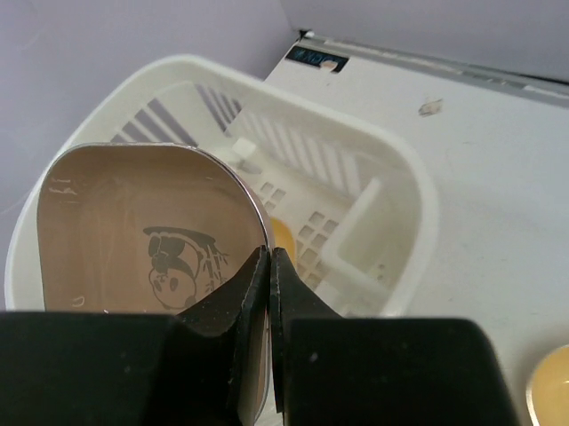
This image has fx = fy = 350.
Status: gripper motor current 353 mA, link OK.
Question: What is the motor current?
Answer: 353 mA

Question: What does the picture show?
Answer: A black gripper holds a tan plaque-like item with a cartoon drawing in front of a white plastic basket on a white table.

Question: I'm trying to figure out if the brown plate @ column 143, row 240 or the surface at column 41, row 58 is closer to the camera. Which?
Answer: brown plate @ column 143, row 240

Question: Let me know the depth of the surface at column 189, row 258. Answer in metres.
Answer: 0.188

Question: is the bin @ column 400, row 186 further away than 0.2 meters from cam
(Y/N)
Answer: Y

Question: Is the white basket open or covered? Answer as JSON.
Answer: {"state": "open"}

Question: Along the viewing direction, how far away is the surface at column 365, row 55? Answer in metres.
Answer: 0.530

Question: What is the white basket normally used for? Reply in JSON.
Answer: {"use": "holding and storing items"}

